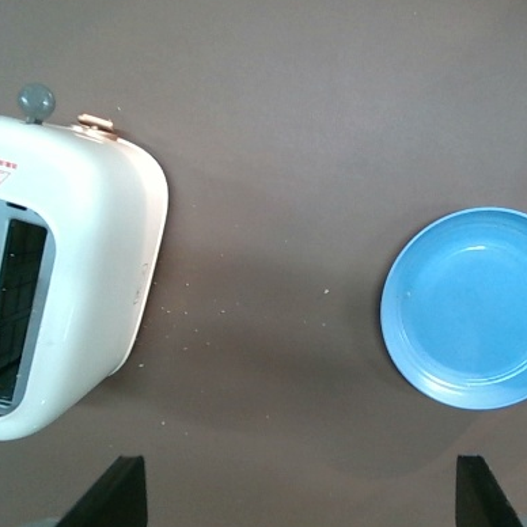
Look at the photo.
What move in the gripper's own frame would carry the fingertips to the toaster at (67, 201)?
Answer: 165 mm to the left, 90 mm up, 184 mm forward
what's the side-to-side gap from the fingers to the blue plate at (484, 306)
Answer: 157 mm to the right
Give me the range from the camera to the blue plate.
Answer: around 524 mm
